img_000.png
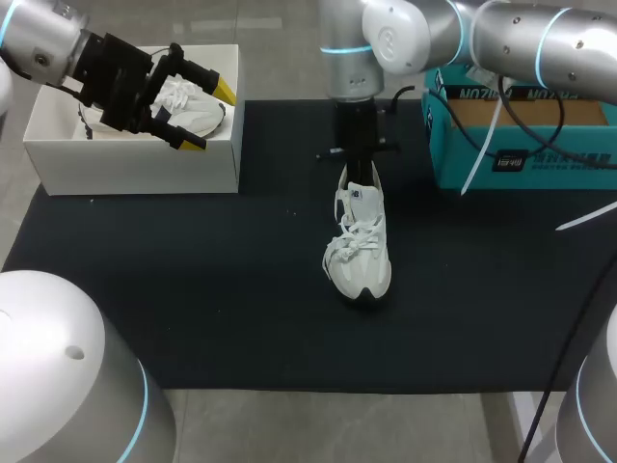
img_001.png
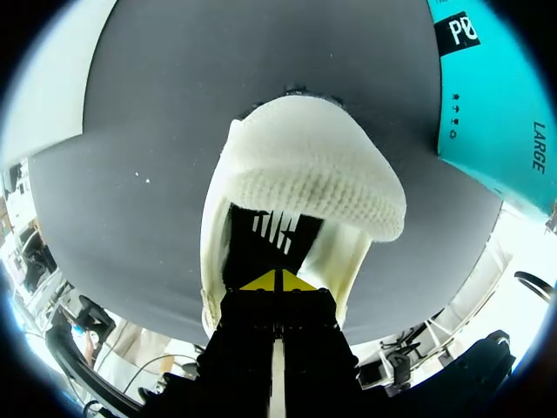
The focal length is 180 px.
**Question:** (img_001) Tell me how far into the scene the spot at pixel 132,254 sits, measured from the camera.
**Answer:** About 17 cm

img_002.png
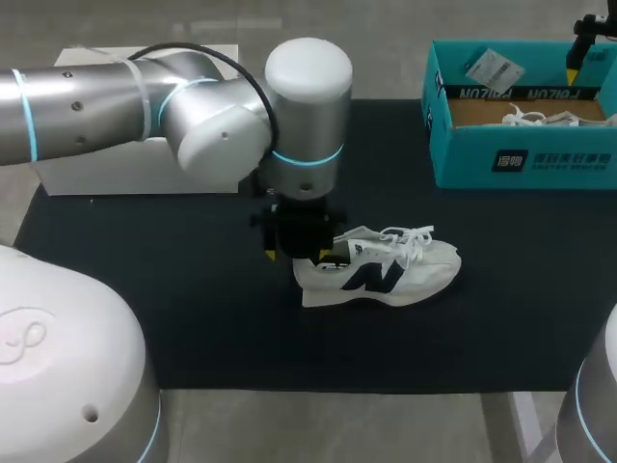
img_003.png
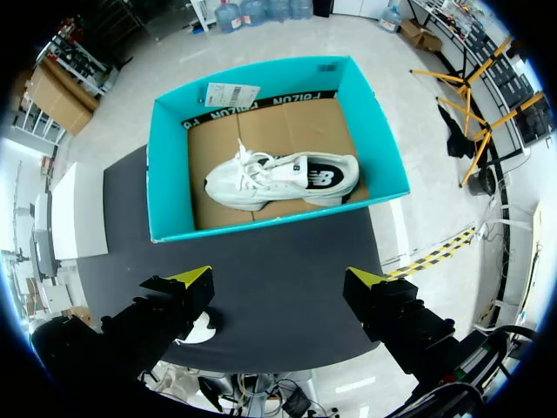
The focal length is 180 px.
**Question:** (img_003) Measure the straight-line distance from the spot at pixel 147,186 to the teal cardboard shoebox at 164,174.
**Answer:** About 6 cm

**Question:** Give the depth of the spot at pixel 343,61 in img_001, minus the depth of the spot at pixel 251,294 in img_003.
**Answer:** -26 cm

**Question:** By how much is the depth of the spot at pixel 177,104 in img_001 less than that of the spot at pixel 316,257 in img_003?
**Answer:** 25 cm

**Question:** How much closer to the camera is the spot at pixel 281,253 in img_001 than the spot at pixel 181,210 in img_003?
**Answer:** 21 cm

